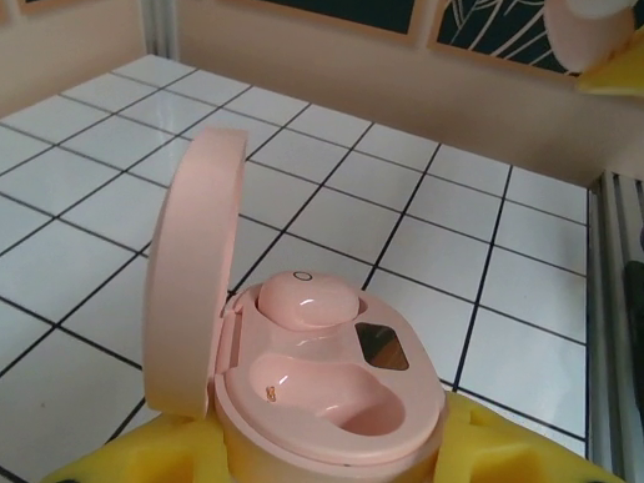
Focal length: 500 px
From where the picture was taken, pixel x=166, y=378 is about 68 millimetres away.
From where the picture was taken, pixel x=575, y=346 is about 435 millimetres away.
From where the picture was taken, pixel x=507, y=160 is about 741 millimetres away.
From where the picture was taken, pixel x=398, y=9 is about 685 millimetres away.
From where the picture was taken, pixel x=568, y=457 is about 67 millimetres away.
